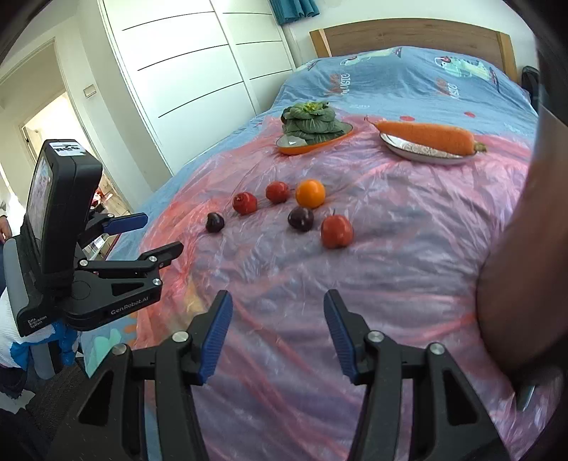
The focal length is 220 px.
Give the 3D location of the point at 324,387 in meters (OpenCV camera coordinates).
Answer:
(0.031, 0.101, 0.121)

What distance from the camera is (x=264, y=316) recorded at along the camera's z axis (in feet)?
0.593

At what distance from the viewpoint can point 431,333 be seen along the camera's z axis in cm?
11.7

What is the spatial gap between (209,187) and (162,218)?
111 millimetres

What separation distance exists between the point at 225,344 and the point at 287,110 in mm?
458

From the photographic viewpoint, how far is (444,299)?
0.132 metres

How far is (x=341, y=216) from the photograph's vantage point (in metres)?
0.209

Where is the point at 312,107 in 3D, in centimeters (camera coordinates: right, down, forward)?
(7.0, -26.8, 38.7)

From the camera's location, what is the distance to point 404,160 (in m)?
0.275

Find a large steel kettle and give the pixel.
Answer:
(525, 266)

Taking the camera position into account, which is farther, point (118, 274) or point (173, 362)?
point (118, 274)

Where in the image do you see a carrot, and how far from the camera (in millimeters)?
(426, 137), 270 millimeters

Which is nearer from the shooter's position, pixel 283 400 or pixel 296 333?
pixel 283 400

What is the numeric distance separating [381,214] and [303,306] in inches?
4.99

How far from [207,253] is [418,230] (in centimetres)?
24.5

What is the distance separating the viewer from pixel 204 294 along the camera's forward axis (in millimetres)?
223

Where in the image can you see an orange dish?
[312,142]

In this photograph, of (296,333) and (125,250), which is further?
(125,250)

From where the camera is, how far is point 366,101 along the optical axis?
0.631 meters

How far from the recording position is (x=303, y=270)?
0.204 m
